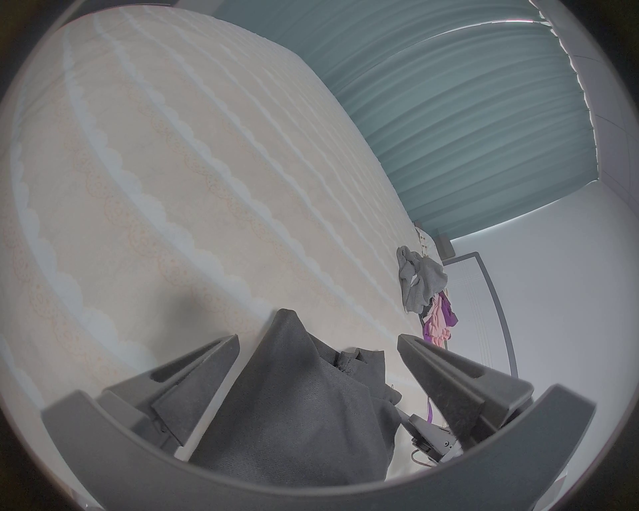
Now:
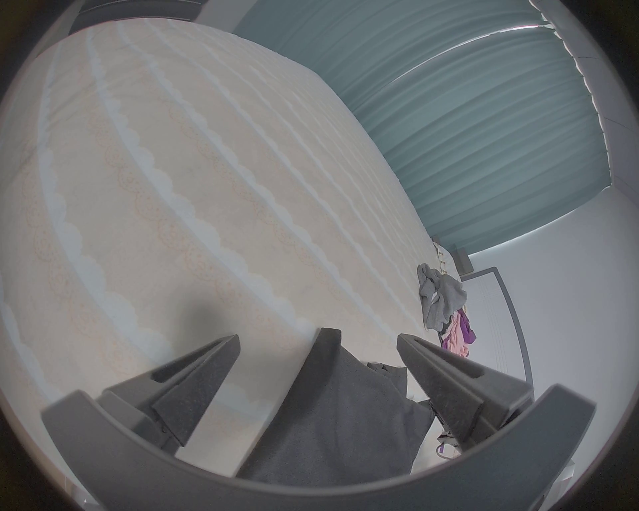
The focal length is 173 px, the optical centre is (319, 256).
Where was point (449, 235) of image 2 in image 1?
[431, 220]
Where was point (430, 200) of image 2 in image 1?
[412, 184]
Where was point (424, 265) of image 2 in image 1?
[404, 248]
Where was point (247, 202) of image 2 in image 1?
[199, 176]
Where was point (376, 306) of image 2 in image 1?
[348, 287]
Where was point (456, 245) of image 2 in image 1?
[438, 230]
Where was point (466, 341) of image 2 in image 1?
[448, 324]
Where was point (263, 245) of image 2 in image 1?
[214, 220]
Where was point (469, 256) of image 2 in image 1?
[451, 241]
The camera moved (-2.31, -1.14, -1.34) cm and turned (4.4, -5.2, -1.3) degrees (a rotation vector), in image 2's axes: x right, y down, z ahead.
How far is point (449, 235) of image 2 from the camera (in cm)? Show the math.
Same point in image 1: (431, 220)
Lens distortion: too large to triangulate
Depth by eye: about 142.1 cm
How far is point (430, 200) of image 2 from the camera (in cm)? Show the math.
Same point in image 1: (412, 184)
Lens distortion: too large to triangulate
Depth by eye: about 131.0 cm
